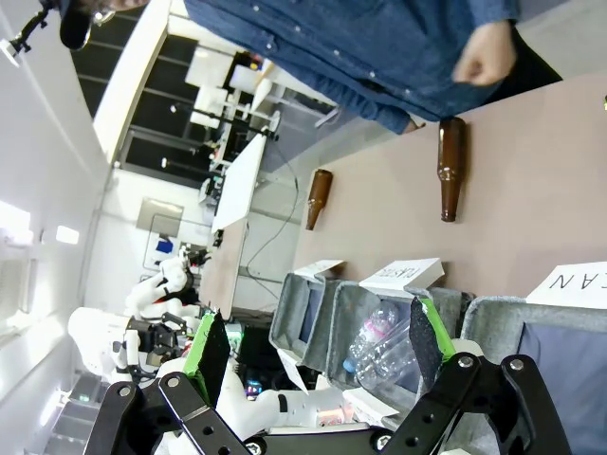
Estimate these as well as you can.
Between the spot at (542, 359) and the spot at (329, 189), what's the distance, in centimetres? Answer in JSON.
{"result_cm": 69.8}
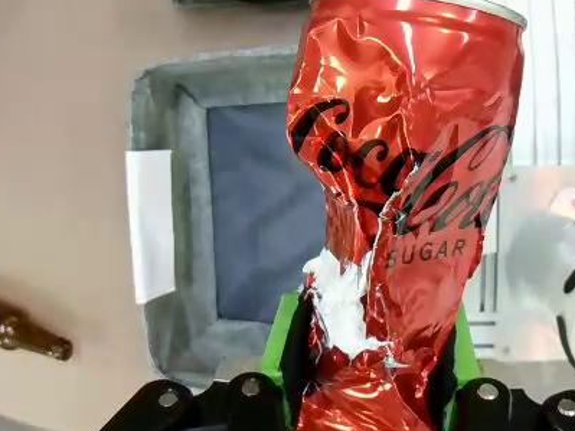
Between the spot at (97, 192) and the spot at (280, 400), what's the distance, in centimetres? Answer in JSON.
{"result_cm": 50.3}
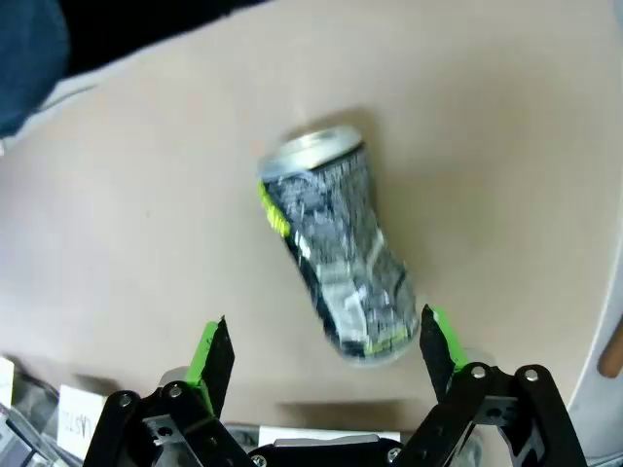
Between the spot at (488, 408) and the spot at (442, 384), what's the distance, in centimetres? Answer in JSON.
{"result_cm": 2.3}
